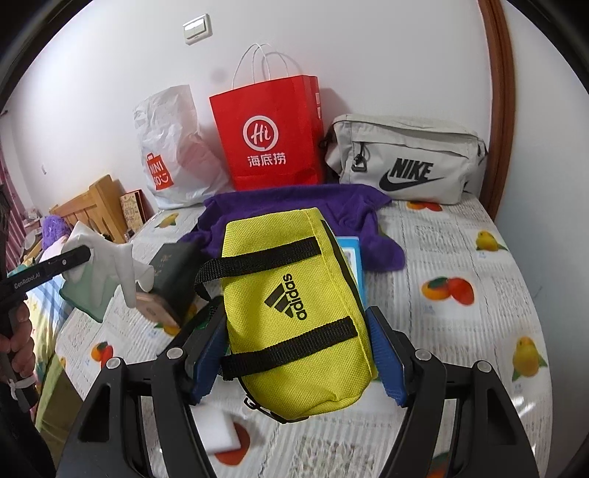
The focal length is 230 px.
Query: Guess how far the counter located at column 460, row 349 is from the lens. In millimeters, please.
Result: Roughly 198 millimeters.
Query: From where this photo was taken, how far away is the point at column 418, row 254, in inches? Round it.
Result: Roughly 13 inches.
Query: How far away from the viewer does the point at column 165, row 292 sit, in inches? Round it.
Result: Roughly 10 inches.
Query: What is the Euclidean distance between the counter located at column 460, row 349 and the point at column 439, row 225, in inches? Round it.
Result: Roughly 10 inches.
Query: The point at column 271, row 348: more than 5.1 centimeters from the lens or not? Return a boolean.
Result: True
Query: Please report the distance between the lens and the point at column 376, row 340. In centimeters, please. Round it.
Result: Roughly 9 centimeters.
